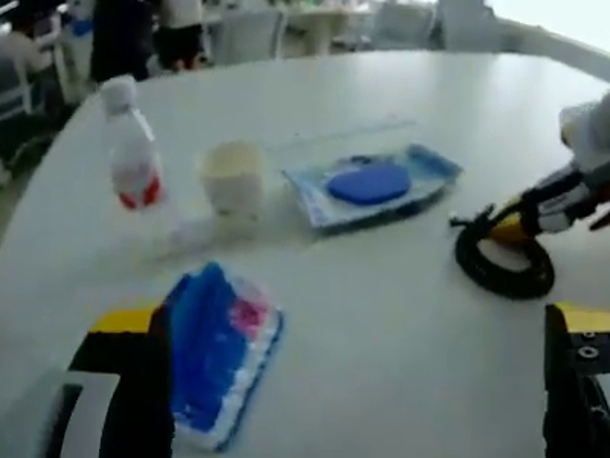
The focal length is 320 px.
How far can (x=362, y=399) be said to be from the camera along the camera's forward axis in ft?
0.674

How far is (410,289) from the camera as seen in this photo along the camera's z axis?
276 millimetres

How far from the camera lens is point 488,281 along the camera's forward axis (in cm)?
26.0

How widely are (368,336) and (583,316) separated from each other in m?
0.180

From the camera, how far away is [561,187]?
0.250 m

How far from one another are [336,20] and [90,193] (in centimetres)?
324.9

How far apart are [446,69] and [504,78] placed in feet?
0.715

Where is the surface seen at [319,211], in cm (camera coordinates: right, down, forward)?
(1.5, -1.9, 34.5)

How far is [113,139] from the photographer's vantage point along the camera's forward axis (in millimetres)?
232

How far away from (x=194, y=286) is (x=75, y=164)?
1.432 ft

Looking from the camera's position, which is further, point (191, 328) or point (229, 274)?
point (229, 274)

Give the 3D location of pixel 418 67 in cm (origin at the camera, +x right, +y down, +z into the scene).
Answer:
(35.6, -50.8, 89.1)

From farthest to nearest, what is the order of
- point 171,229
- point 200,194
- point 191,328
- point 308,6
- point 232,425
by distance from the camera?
point 308,6, point 200,194, point 171,229, point 191,328, point 232,425

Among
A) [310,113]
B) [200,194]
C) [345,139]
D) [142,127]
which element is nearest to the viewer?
[142,127]

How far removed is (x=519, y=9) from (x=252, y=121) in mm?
2591

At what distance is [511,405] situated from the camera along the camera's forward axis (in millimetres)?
179

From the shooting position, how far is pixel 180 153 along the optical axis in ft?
1.571

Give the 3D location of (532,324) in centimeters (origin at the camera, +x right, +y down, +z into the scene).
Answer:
(19.5, 9.5, 22.7)

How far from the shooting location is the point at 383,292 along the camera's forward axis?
0.907ft

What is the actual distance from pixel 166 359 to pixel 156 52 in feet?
8.671

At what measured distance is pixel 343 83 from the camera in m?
0.734

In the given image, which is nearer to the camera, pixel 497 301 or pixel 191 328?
pixel 191 328
